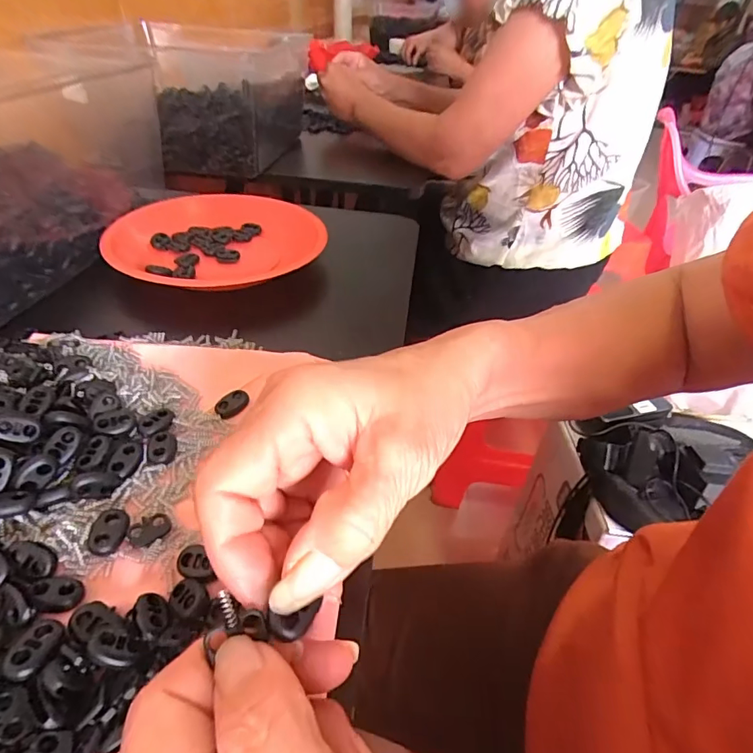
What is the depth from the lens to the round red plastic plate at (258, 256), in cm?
44.2
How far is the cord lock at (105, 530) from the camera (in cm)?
22.2
